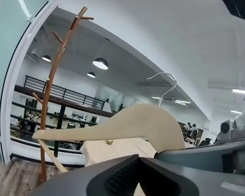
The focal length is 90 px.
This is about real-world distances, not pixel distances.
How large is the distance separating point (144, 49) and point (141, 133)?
191.0 centimetres

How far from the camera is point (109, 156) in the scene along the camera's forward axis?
70.4cm

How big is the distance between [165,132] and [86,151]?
81.0cm

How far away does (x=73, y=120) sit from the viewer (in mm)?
1519

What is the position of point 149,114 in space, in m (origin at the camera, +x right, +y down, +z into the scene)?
(0.037, 0.022, 0.121)

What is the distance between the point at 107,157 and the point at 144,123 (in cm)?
75.0

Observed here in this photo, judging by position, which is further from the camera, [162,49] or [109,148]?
[162,49]

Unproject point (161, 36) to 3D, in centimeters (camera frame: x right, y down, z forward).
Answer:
(86.1, -148.1, 189.5)

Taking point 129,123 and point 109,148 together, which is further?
point 109,148

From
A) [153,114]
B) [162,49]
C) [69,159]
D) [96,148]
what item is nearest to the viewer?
[153,114]

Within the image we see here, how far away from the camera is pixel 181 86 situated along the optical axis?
94.75 inches

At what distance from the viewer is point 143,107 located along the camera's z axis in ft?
0.414

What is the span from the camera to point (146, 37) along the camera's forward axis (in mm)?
1701

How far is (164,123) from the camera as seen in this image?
112 mm

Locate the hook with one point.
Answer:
(175,83)

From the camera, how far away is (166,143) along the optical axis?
101 mm

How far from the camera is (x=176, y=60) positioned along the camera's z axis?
2.253 m

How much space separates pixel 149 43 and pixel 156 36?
333 mm
